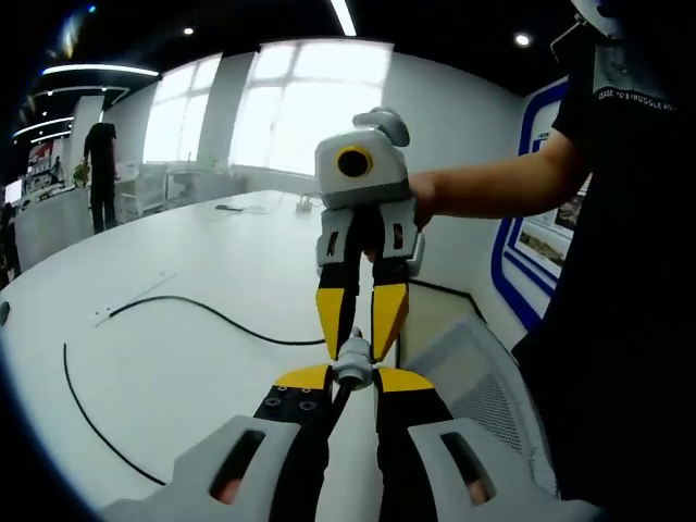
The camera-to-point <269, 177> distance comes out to two hundred fifty-six centimetres.
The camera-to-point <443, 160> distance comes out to two hundred six centimetres.
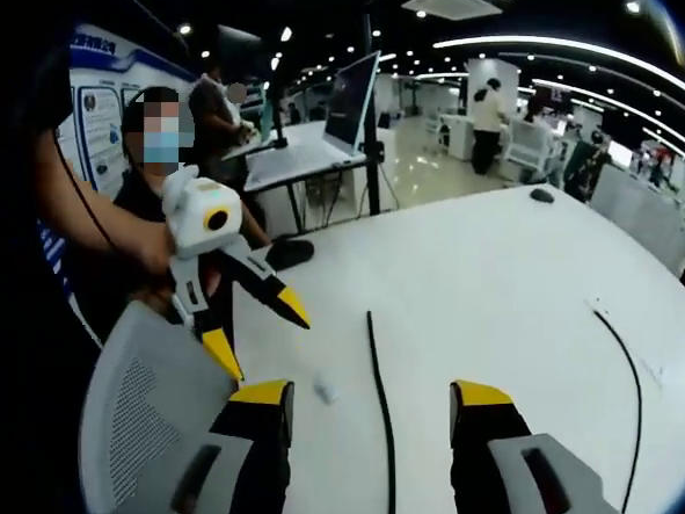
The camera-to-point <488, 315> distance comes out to thirty-two centimetres.
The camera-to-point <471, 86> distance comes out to three hundred ninety-three centimetres.
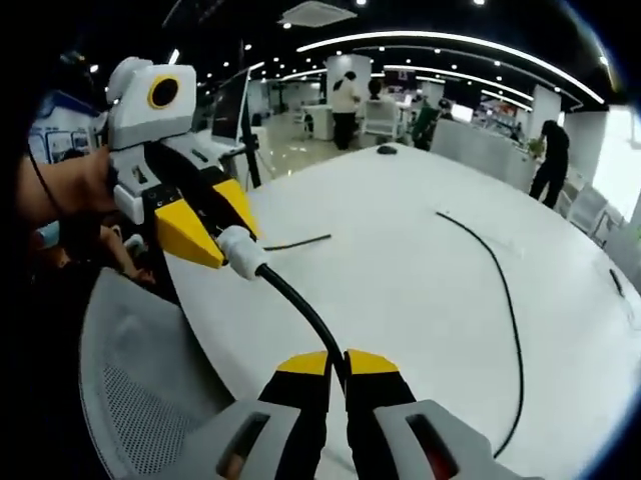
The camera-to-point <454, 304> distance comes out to thirty centimetres.
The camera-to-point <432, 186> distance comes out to sixty-four centimetres.
